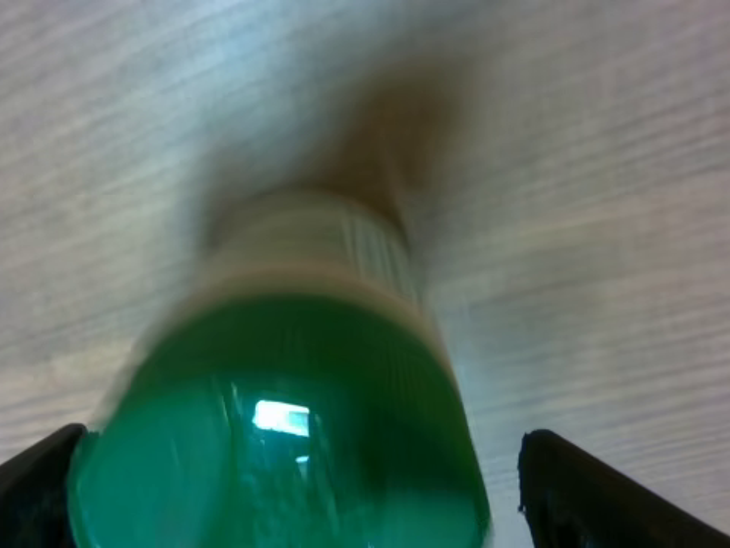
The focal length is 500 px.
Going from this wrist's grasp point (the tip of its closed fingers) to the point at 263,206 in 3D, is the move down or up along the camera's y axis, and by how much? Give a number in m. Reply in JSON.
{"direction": "up", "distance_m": 0.054}

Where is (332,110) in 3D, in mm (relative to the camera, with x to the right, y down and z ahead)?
(-9, -44, 131)

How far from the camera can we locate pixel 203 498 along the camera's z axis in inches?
2.82

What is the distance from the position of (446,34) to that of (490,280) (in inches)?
2.77

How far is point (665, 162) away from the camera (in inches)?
5.56

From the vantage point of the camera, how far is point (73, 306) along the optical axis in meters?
0.15

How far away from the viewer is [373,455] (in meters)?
0.07

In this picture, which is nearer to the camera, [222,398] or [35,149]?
[222,398]

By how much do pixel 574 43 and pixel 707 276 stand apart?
82 millimetres

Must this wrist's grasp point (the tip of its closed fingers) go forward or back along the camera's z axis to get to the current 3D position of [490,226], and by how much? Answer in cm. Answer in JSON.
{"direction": "forward", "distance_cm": 5.2}

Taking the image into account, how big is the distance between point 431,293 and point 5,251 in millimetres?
132

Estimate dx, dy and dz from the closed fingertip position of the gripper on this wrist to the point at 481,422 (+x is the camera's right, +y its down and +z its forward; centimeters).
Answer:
(4.8, 1.7, 8.0)

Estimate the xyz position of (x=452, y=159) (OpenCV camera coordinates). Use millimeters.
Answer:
(24, -31, 138)

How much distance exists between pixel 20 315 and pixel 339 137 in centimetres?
11.8

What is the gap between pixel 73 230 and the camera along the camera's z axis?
14.0cm

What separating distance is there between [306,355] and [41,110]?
110mm

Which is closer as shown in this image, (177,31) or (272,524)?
(272,524)

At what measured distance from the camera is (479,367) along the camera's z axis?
165mm

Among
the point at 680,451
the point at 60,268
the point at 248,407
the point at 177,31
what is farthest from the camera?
the point at 680,451

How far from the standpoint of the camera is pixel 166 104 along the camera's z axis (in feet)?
0.42

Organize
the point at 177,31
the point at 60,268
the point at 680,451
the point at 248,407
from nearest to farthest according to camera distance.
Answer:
the point at 248,407 < the point at 177,31 < the point at 60,268 < the point at 680,451

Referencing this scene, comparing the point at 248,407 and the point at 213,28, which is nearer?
the point at 248,407

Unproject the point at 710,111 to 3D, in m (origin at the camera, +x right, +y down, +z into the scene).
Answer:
(0.090, -0.042, 0.136)

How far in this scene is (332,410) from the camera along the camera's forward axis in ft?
0.24

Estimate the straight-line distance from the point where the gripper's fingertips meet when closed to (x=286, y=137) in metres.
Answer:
0.08

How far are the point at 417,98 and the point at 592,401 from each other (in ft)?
0.38

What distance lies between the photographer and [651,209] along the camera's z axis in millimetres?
146
